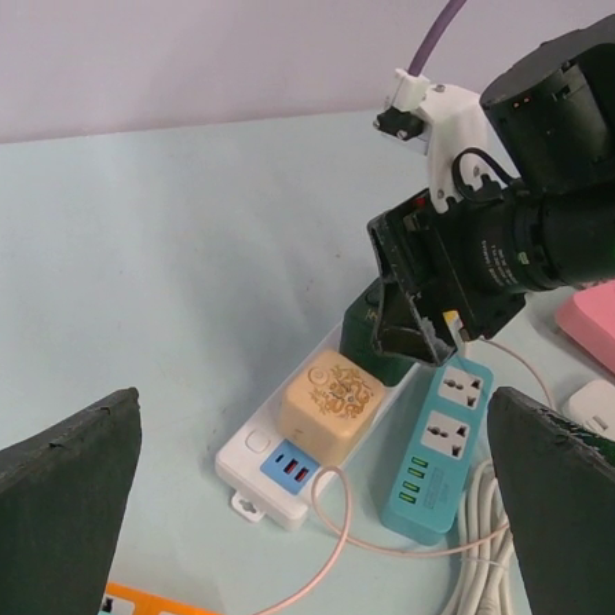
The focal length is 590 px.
Can you tell me whether the pink triangular socket block located at <612, 317> or the beige cube located at <333, 395> is closer to the camera?
beige cube
Any idea how wide the beige cube located at <333, 395> is? Use inches. Leave out the unit.
2.3
How far is the teal power strip located at <418, 515> from the beige cube located at <333, 395>? Use inches. Leave out the unit.
4.3
